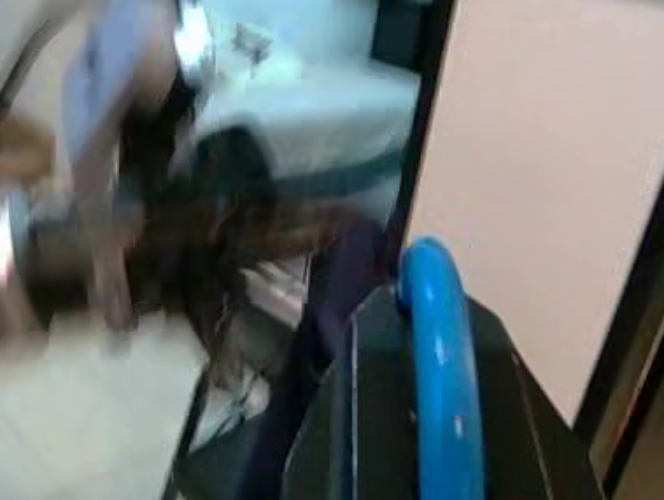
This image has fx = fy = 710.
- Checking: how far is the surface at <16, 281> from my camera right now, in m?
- 0.253 meters or so.
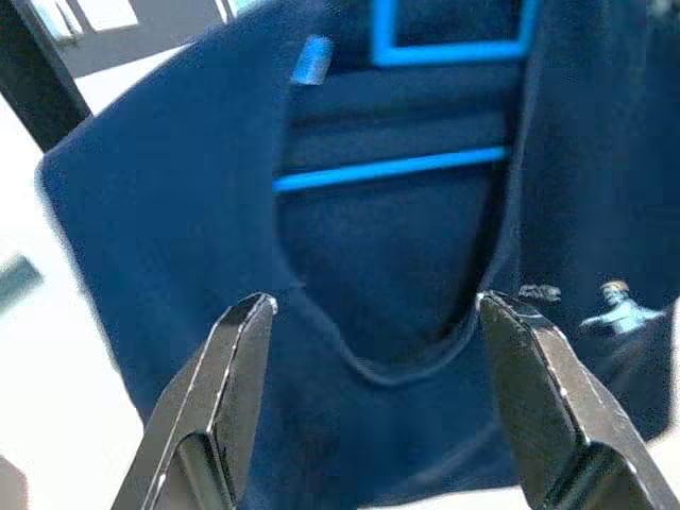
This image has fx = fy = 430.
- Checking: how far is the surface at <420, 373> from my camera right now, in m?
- 0.224 meters or so.
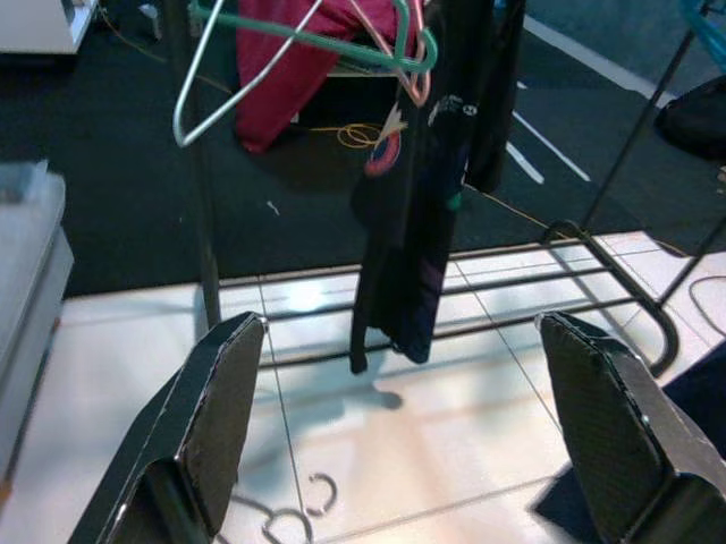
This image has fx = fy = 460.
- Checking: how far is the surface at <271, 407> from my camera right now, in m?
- 0.967 meters or so.
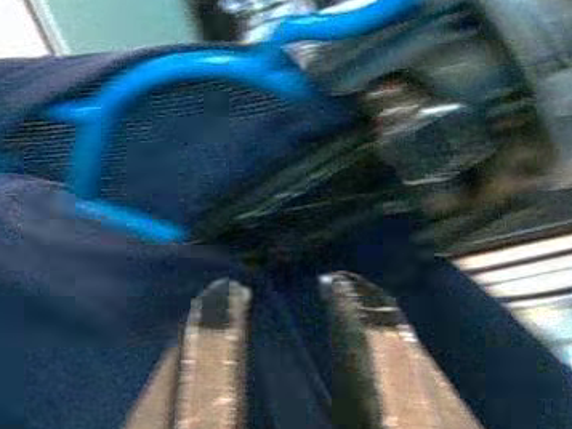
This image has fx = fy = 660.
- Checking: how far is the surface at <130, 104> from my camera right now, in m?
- 0.147 meters or so.
